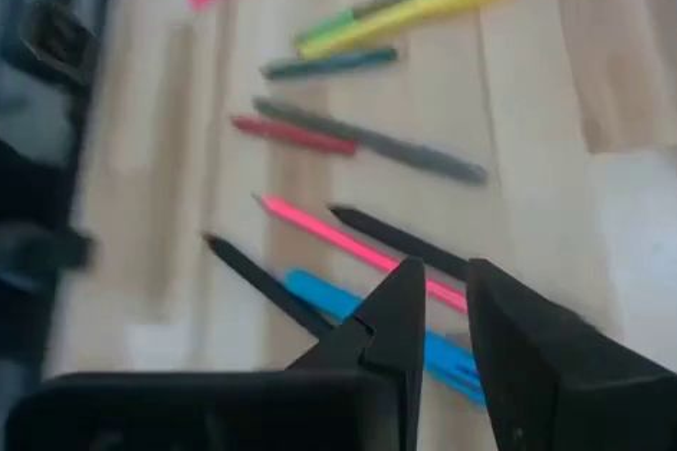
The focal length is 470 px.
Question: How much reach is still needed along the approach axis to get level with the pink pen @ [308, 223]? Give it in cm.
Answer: 14.1

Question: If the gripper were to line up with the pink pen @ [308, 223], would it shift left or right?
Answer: left

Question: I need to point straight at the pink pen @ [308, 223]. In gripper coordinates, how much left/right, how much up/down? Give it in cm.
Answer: 6.2 left / 5.0 down

